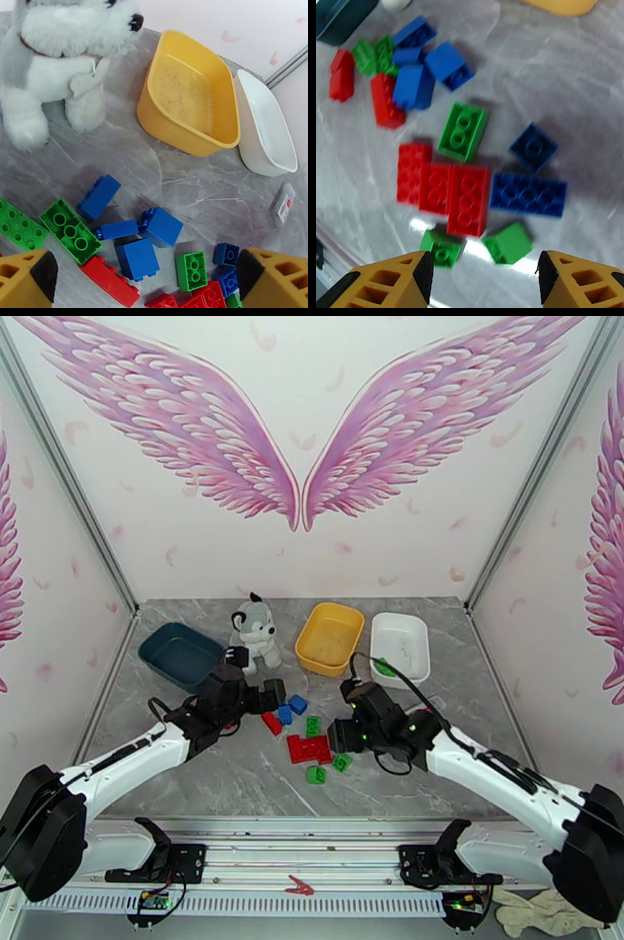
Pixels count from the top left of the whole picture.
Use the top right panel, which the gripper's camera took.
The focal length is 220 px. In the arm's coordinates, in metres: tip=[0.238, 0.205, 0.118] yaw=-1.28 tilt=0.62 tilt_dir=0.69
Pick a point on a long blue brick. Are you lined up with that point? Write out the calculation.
Long blue brick: at (528, 195)
Going straight down, the gripper lands at: (517, 216)
Error right in the image: about 0.011 m
Error up in the image: about 0.022 m
Image right, in the arm's axes = (cos(yaw), sin(yaw)) = (cos(-1.28), sin(-1.28)) = (0.287, -0.958)
Image up, in the arm's axes = (-sin(yaw), cos(yaw)) = (0.958, 0.287)
Move = error right * image right + error up * image up = 0.011 * (0.287, -0.958) + 0.022 * (0.958, 0.287) = (0.024, -0.004) m
Target = tip + move = (0.238, 0.205) + (0.024, -0.004) = (0.262, 0.201) m
Length of the move = sqrt(0.024^2 + (-0.004)^2) = 0.024 m
Lined up (within 0.02 m)? 0.024 >= 0.02, so no
